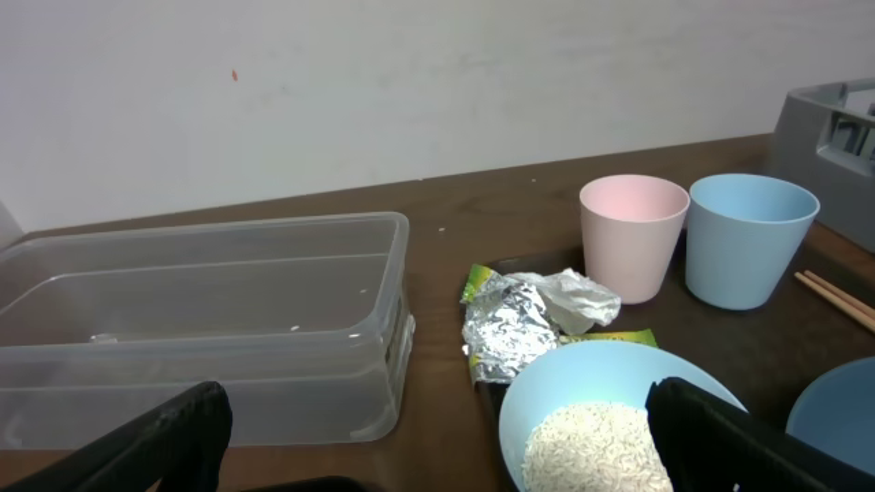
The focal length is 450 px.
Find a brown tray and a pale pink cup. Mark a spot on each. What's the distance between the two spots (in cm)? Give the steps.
Brown tray: pixel (767, 347), depth ≈ 30.1 cm
Pale pink cup: pixel (633, 205), depth ≈ 35.6 cm
Gap across the image ≈ 12.3 cm
Depth gap = 35.6 − 30.1 = 5.5 cm
Straight-line distance = √(gap across the image² + depth gap²) = √(12.3² + 5.5²) = 13.5 cm
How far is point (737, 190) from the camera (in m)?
0.34
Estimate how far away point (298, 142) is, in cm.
58.2
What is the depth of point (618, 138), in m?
0.61
